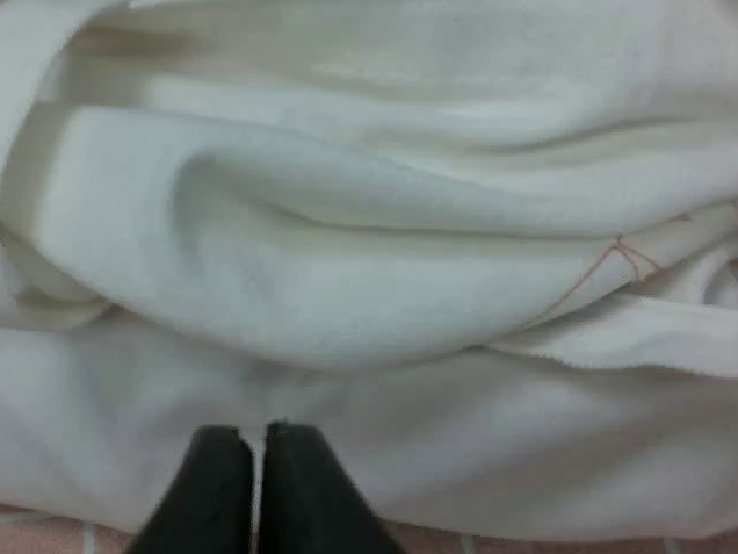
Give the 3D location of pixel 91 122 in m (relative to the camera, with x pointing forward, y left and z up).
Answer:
(0.177, 0.048, 0.027)

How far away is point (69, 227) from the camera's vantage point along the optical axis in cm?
17.5

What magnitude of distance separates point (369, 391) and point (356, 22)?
75mm

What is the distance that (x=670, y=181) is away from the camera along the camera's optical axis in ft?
0.687

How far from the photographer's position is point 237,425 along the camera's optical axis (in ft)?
0.734

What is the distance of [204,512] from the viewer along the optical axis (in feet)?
0.305

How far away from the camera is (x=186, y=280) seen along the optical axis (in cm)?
17.7

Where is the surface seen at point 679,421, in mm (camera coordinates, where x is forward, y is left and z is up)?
(225, -62, -29)

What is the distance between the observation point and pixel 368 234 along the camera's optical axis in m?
0.199

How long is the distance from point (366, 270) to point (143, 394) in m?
0.062

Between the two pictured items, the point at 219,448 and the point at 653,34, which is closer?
the point at 219,448

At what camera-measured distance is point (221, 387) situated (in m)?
0.220

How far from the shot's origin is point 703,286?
21.7cm

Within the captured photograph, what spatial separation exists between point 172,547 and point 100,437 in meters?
0.149

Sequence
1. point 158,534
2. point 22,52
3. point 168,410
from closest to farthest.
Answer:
point 158,534 → point 22,52 → point 168,410

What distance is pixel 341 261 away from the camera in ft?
0.638

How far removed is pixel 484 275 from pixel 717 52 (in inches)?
2.47

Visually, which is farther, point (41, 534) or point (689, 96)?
point (41, 534)

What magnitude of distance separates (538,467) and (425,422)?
0.027 m

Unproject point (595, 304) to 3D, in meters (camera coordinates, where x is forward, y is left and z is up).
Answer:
(0.210, -0.043, -0.005)

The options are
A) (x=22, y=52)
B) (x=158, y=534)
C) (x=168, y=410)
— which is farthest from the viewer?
(x=168, y=410)

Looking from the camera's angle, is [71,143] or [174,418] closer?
[71,143]

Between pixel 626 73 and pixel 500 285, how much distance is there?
1.85 inches
